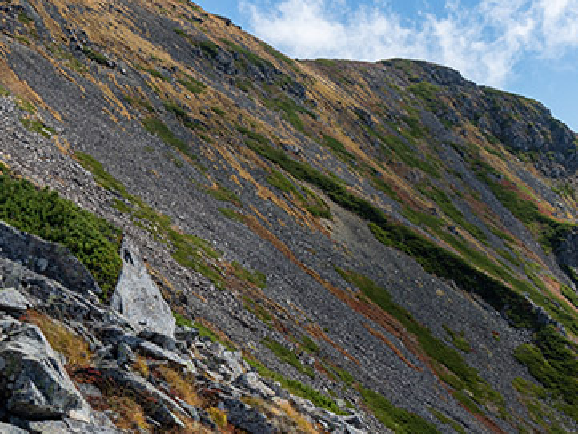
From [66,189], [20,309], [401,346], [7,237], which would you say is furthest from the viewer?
[401,346]

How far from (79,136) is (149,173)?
9608 millimetres

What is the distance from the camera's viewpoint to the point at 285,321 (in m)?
54.0

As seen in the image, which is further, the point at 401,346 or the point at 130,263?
the point at 401,346

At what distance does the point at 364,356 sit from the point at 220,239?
20.5m

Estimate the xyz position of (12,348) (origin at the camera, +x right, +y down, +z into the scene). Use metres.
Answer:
(-6.02, 2.85, 11.59)

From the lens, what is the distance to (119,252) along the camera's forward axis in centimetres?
2805

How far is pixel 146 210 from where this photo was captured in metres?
56.2

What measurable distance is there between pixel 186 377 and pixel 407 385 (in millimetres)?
46206

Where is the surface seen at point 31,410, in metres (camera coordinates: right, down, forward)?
(-5.38, 4.03, 11.06)

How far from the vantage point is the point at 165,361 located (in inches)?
732

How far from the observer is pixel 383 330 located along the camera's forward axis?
7071 cm

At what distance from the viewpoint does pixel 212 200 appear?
76.1m

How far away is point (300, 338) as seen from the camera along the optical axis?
2053 inches

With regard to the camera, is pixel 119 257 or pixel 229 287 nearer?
pixel 119 257

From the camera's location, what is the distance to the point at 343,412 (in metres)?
33.3

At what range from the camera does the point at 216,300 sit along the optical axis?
1845 inches

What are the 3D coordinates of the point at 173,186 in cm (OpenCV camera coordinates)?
(-1520, -379, 7248)

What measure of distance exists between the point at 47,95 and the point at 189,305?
48.4m

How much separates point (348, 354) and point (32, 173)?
34.5m

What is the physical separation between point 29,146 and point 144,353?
41.2 meters

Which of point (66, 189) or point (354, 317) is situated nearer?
point (66, 189)

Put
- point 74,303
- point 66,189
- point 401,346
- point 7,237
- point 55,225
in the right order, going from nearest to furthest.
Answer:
point 74,303 → point 7,237 → point 55,225 → point 66,189 → point 401,346
